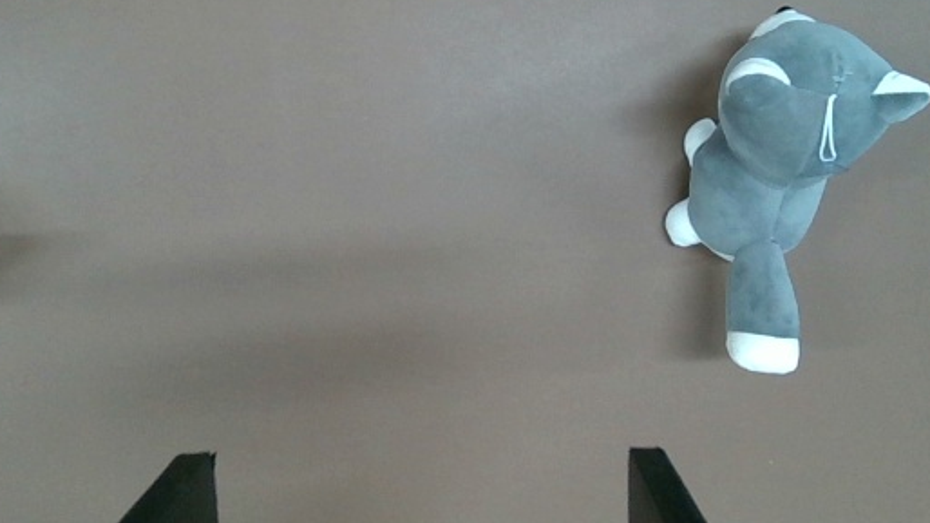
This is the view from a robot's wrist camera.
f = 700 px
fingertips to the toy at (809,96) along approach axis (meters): 0.315
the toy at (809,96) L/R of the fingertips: right
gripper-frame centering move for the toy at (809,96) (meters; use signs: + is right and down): 0.242, -0.098
